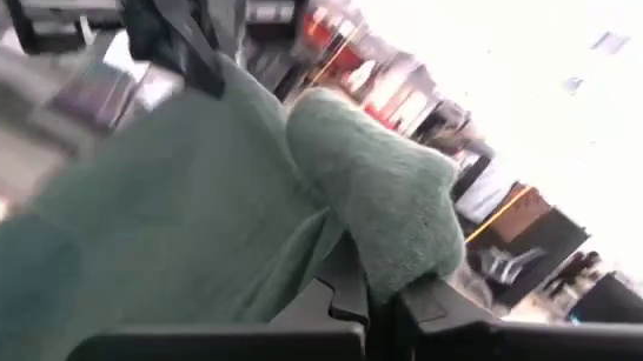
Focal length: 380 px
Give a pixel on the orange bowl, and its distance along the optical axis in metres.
not found
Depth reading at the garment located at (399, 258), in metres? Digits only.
0.082
